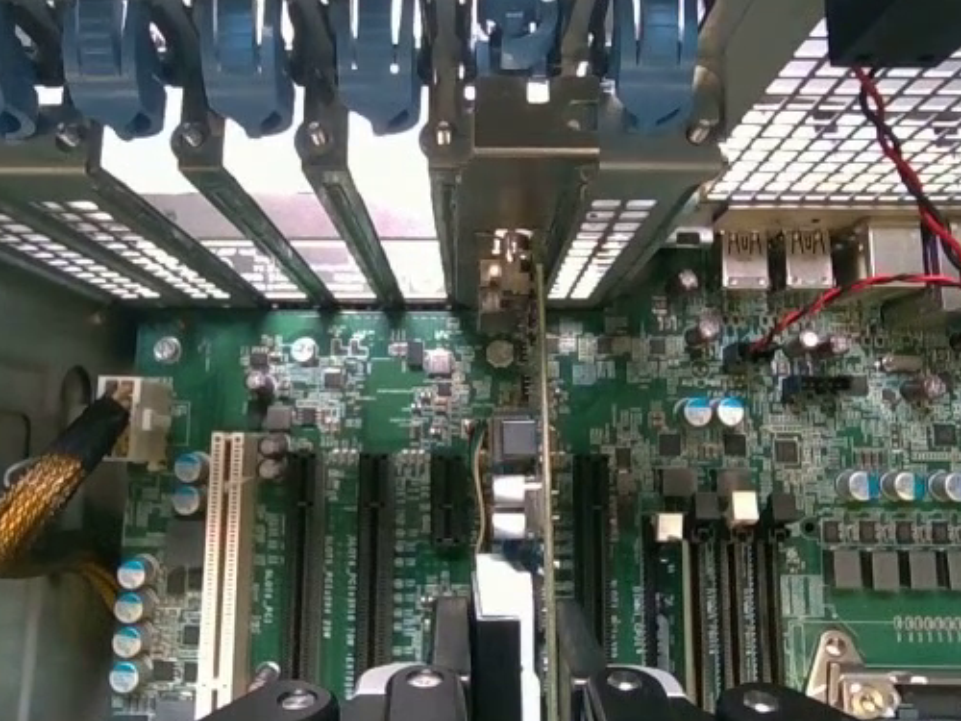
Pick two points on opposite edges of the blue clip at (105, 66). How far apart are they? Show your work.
Actual size ≈ 1.3 cm
Endpoints: (66, 73), (158, 59)
Size in the image = sqrt((158 - 66)^2 + (73 - 59)^2) = 93 px
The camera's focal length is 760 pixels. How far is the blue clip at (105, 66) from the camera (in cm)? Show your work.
Distance from the camera = focal length * actual size / size in the image = 760 * 1.3 / 93 = 10.6 cm
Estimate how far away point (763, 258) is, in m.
0.212
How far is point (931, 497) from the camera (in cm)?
21.2
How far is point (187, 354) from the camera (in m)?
0.227
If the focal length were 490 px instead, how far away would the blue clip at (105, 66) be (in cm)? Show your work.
Distance from the camera = focal length * actual size / size in the image = 490 * 1.3 / 93 = 6.8 cm
